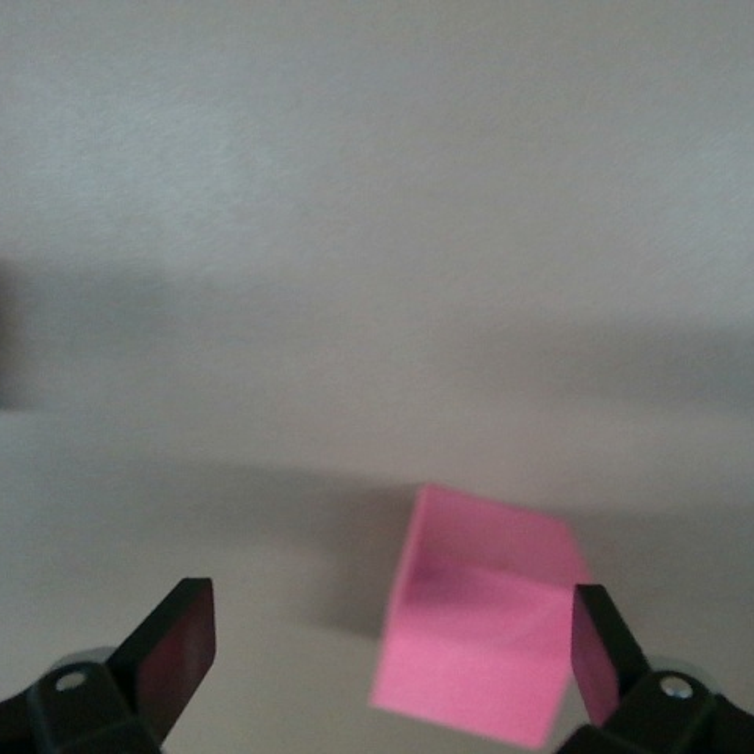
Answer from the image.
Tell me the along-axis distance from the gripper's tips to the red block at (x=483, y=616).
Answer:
1.1 inches
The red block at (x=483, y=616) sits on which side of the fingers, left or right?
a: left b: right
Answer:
b
